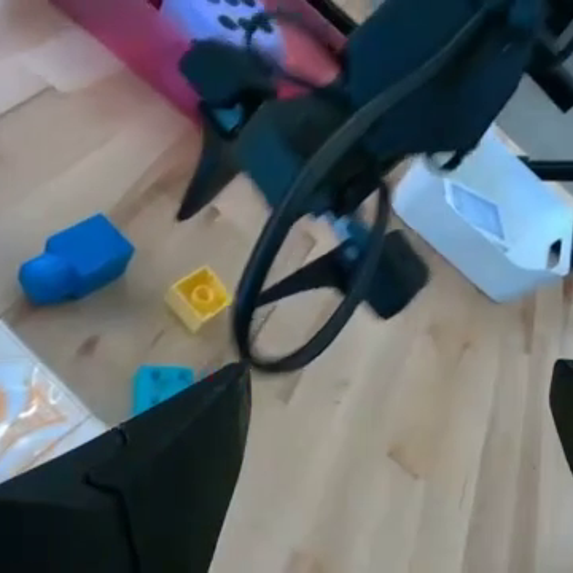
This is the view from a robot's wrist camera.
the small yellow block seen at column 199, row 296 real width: 1.4 inches.
